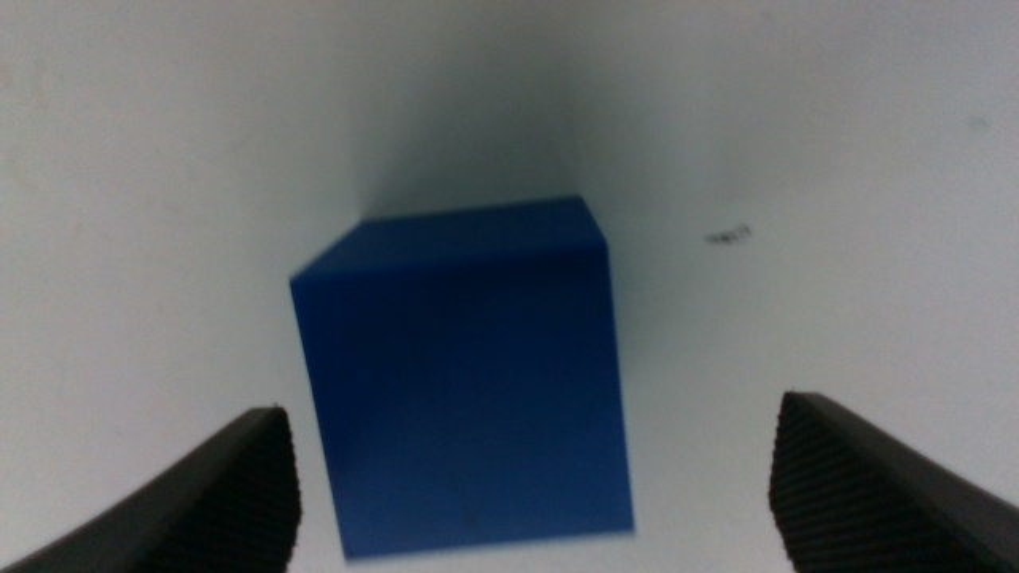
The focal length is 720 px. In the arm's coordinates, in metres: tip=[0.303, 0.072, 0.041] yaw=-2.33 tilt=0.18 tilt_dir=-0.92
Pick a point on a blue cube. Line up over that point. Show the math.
Blue cube: pixel (464, 382)
Going straight down, the gripper lands at: (540, 463)
Offset right in the image ~ -0.013 m
Offset up in the image ~ 0.015 m
Image right, in the arm's axes = (cos(yaw), sin(yaw)) = (cos(-2.33), sin(-2.33)) = (-0.688, -0.725)
Image up, in the arm's axes = (-sin(yaw), cos(yaw)) = (0.725, -0.688)
Move = offset right * image right + offset up * image up = -0.013 * (-0.688, -0.725) + 0.015 * (0.725, -0.688) = (0.020, -0.001) m
Target = tip + move = (0.303, 0.072) + (0.020, -0.001) = (0.323, 0.071) m
Distance to move = sqrt(0.020**2 + (-0.001)**2) = 0.02002 m
Lined up before the move (within 0.02 m)? 0.02002 >= 0.02, so no
